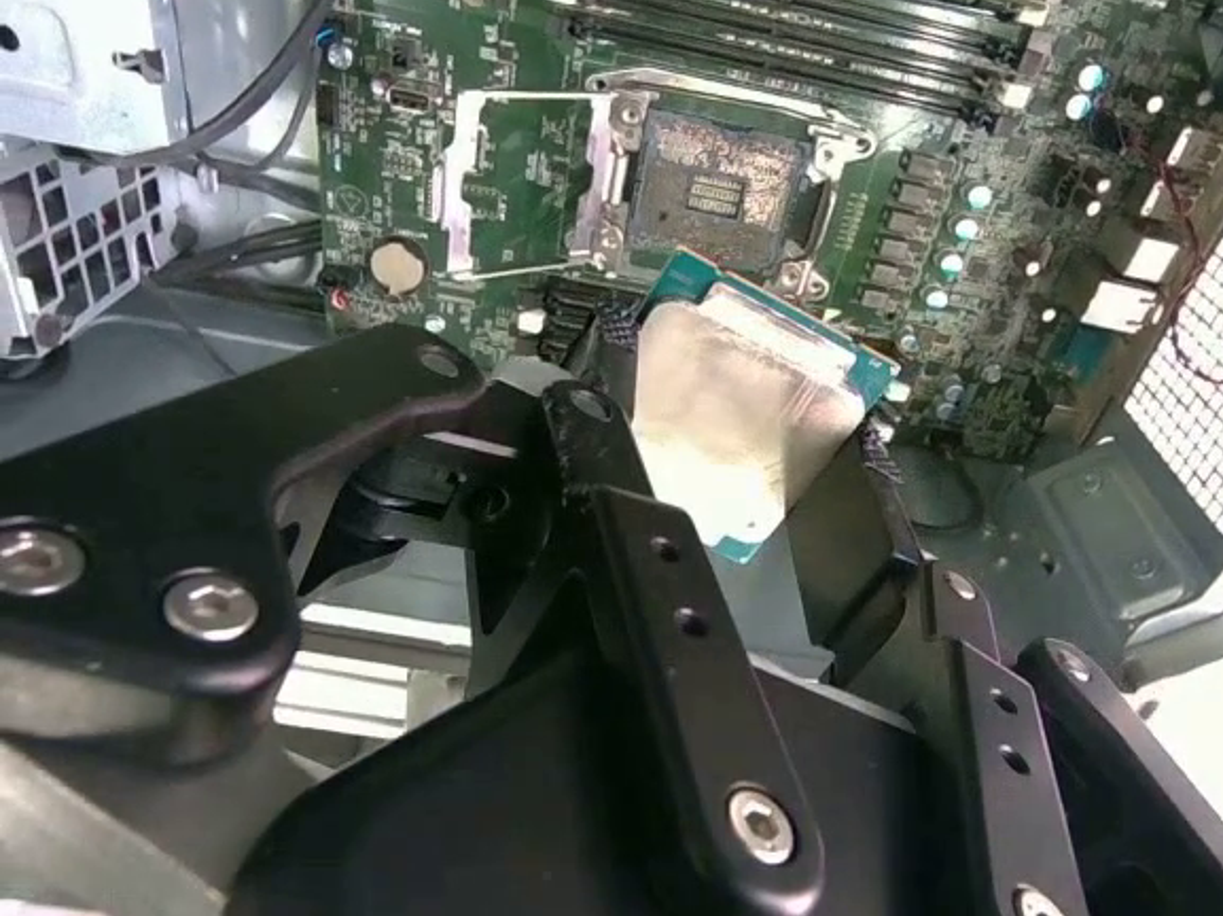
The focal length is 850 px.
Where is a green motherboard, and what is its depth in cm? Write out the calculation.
Position in the image: (901, 141)
Edges: (325, 207), (1141, 207)
Apparent size = 1141 - 325 = 816 px
Actual size ≈ 29.7 cm
Distance = focal length * actual size / apparent size = 850 * 29.7 / 816 = 30.9 cm
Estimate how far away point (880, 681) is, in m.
0.11
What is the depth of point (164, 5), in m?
0.21
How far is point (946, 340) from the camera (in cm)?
33.9
